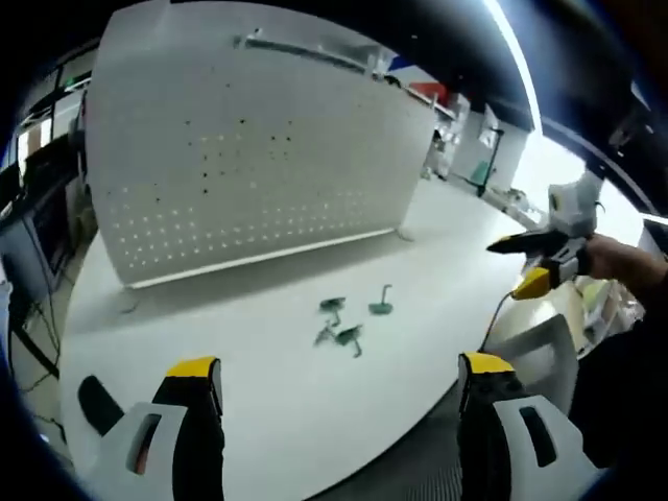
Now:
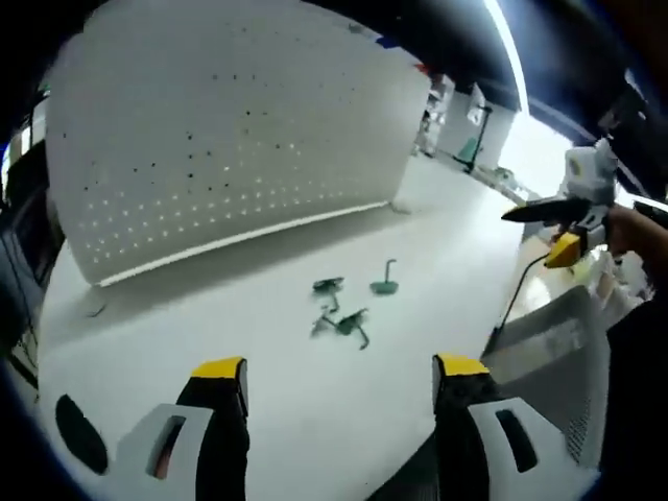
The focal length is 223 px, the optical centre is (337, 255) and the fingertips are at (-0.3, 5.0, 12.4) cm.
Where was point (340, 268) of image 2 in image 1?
[344, 290]
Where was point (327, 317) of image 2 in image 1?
[329, 330]
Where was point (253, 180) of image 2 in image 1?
[263, 211]
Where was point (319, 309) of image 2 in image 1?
[323, 323]
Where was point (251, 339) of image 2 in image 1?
[262, 344]
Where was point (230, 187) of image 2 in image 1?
[242, 218]
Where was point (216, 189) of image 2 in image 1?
[230, 219]
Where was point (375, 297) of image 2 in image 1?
[372, 316]
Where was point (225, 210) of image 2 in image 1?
[235, 237]
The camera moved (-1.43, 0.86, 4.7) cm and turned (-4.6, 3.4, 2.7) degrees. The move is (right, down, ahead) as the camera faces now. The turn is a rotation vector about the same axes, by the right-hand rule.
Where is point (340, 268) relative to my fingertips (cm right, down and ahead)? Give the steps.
Same point in image 1: (344, 290)
Lens distortion: small
With the camera's turn undone = (344, 290) rotated by (4.6, -3.4, -2.7) degrees = (332, 272)
Shift in x = 332 - 340 = -8 px, too small to triangulate
Estimated depth ≈ 34.0 cm
Right of the camera ≈ 0.6 cm
Down from the camera ≈ 2.1 cm
From the fingertips = (right, down, depth) - fingertips = (0.6, 2.1, 34.0) - (-0.3, 5.0, 12.4) = (0.9, -2.9, 21.6) cm
Between the fingers? no
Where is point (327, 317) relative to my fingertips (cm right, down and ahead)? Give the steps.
Same point in image 1: (329, 330)
Lens distortion: small
With the camera's turn undone = (329, 330) rotated by (4.6, -3.4, -2.7) degrees = (319, 311)
Shift in x = 319 - 327 = -8 px, too small to triangulate
Estimated depth ≈ 26.4 cm
Right of the camera ≈ -1.2 cm
Down from the camera ≈ 7.6 cm
From the fingertips = (right, down, depth) - fingertips = (-1.2, 7.6, 26.4) - (-0.3, 5.0, 12.4) = (-0.9, 2.6, 14.0) cm
Between the fingers? no
